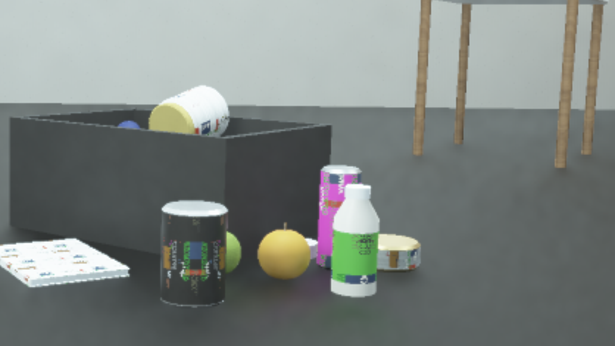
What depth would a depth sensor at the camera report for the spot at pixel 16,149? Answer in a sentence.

The picture puts the spot at pixel 16,149 at a depth of 4.5 ft.

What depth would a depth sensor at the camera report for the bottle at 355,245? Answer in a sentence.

The picture puts the bottle at 355,245 at a depth of 3.6 ft.

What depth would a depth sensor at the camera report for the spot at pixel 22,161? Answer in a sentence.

The picture puts the spot at pixel 22,161 at a depth of 4.5 ft.

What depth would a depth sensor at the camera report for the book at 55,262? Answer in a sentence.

The picture puts the book at 55,262 at a depth of 3.8 ft.

